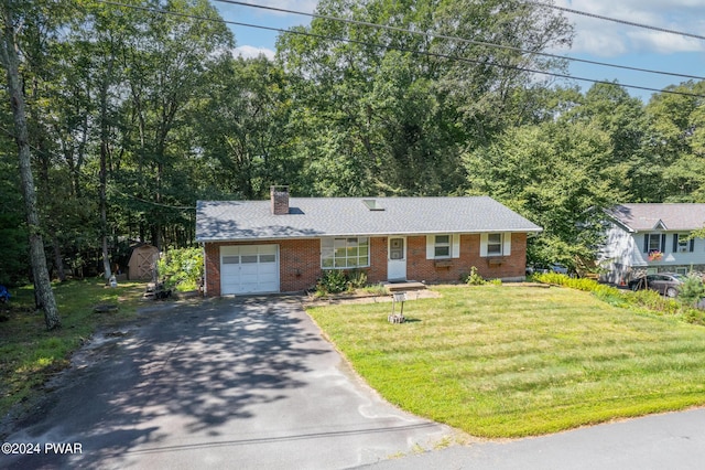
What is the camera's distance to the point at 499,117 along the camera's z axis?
29.1 meters

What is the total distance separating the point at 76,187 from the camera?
2483 centimetres

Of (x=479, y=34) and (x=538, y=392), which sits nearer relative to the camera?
(x=538, y=392)

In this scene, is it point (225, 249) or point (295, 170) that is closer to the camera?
point (225, 249)

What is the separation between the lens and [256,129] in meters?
29.4

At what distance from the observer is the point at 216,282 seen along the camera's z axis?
1619 centimetres

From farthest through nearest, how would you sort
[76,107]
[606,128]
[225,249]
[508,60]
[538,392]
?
1. [606,128]
2. [508,60]
3. [76,107]
4. [225,249]
5. [538,392]

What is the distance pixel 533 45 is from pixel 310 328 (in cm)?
2518

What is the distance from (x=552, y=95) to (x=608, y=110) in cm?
607

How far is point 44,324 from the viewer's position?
41.4 ft

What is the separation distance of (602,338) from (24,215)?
20.8 meters

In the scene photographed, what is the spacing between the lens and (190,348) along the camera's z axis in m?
10.3

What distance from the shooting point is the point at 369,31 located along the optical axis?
29422mm

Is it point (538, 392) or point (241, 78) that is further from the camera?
point (241, 78)

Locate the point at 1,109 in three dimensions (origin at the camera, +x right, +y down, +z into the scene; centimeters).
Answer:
(-1329, -474, 1567)

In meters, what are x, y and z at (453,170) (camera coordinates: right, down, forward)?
(7.34, -4.69, 30.11)

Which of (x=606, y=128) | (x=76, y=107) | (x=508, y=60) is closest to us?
(x=76, y=107)

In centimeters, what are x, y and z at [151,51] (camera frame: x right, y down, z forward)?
(-1238, -1129, 2547)

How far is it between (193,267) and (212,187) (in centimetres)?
1036

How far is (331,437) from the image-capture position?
20.5 ft

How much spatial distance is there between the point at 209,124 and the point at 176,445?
2452 cm

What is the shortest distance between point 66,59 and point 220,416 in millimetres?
23545

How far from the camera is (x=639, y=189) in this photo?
3584 cm
